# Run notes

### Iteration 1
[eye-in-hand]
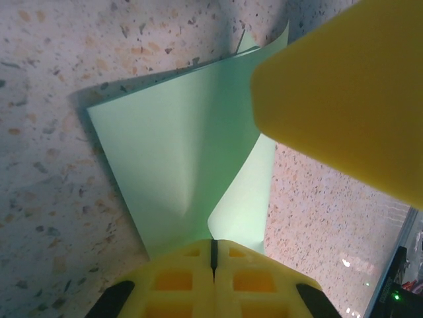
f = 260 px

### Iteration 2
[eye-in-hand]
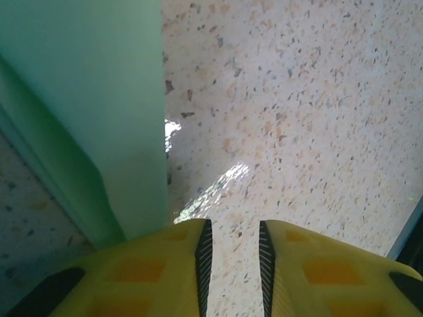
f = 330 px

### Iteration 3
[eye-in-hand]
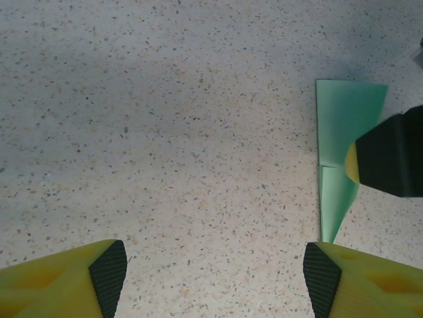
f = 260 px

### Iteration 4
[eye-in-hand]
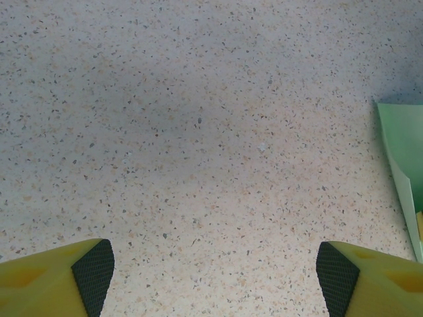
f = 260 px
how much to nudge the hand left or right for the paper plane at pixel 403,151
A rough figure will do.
Probably 20 cm to the right.
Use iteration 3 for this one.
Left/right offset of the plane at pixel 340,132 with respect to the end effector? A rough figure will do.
Roughly 14 cm to the right for the plane at pixel 340,132.
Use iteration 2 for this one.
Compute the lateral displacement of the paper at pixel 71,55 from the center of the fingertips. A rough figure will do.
About 3 cm to the left.
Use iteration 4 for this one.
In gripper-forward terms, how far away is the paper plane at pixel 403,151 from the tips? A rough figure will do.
19 cm or so.
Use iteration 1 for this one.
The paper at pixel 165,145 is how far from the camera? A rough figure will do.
9 cm or so.
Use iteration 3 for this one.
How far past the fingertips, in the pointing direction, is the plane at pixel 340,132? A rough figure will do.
20 cm along the approach axis.
